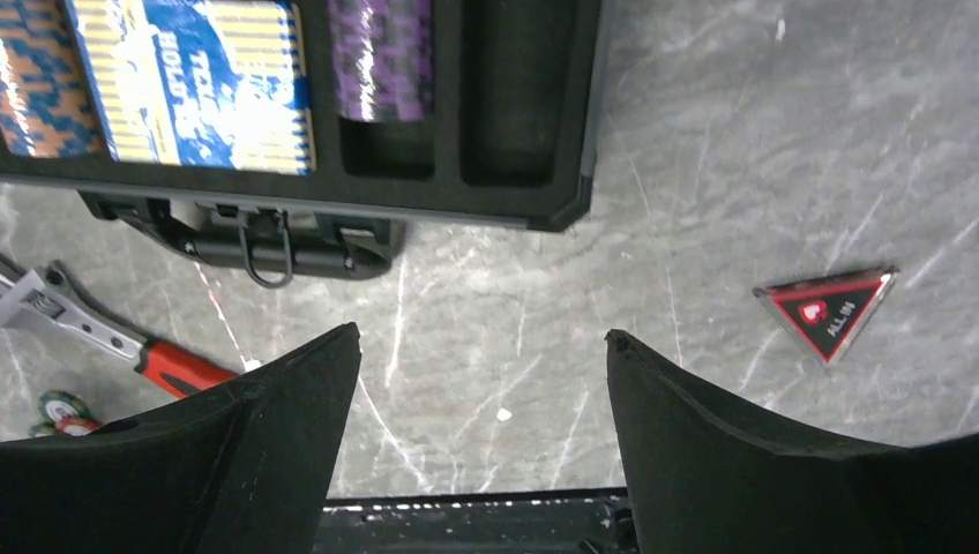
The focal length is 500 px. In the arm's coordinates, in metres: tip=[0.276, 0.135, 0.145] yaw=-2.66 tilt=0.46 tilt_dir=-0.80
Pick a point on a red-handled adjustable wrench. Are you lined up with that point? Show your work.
Red-handled adjustable wrench: pixel (42, 305)
Going straight down, the gripper lands at: (524, 205)
Gap right in the image ≈ -0.309 m
Gap up in the image ≈ -0.071 m
Image right, in the arm's axes = (cos(yaw), sin(yaw)) = (cos(-2.66), sin(-2.66)) = (-0.886, -0.463)
Image up, in the arm's axes = (-sin(yaw), cos(yaw)) = (0.463, -0.886)
Move = gap right * image right + gap up * image up = -0.309 * (-0.886, -0.463) + (-0.071) * (0.463, -0.886) = (0.241, 0.206) m
Target = tip + move = (0.276, 0.135) + (0.241, 0.206) = (0.517, 0.341) m
Distance to move = sqrt(0.241^2 + 0.206^2) = 0.317 m
Lined up (within 0.02 m)? 0.317 >= 0.02, so no
